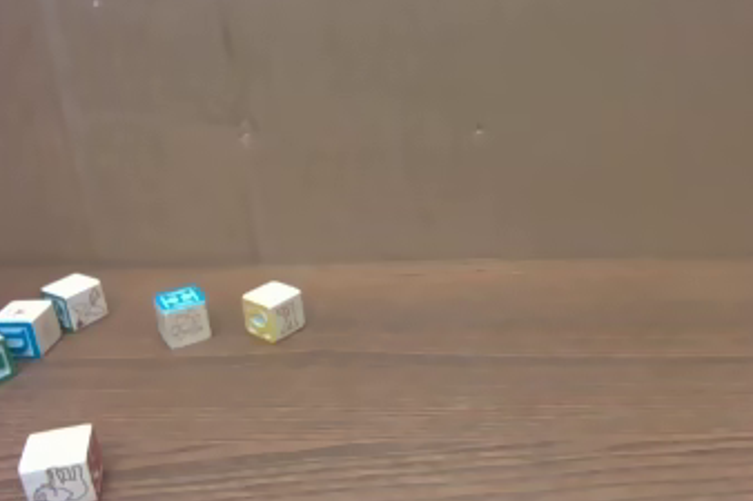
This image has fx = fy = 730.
Turn the photo upside down with a half-turn. Is the white cube seen at (74,295) then to the right or left of the small cube seen at (272,312)? -> right
Trimming a strip off just one side edge, which side, right or left, would you crop to cut out the small cube seen at (272,312) but keep the white cube seen at (74,295)? -> right
